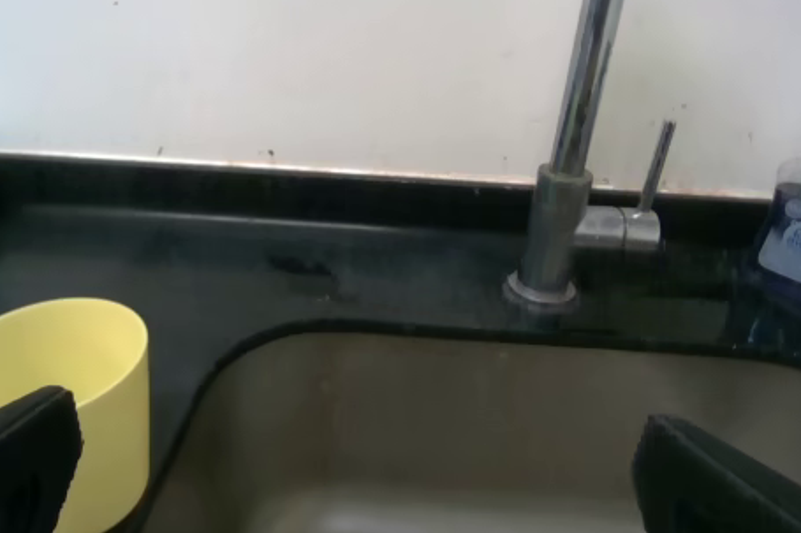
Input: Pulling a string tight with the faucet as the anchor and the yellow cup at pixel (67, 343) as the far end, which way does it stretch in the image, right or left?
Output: left
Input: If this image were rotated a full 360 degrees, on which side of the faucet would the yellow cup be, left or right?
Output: left
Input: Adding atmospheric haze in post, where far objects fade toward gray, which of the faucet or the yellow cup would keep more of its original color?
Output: the yellow cup
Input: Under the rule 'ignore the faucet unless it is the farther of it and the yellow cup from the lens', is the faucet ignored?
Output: no
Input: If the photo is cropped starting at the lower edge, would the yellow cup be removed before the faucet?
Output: yes
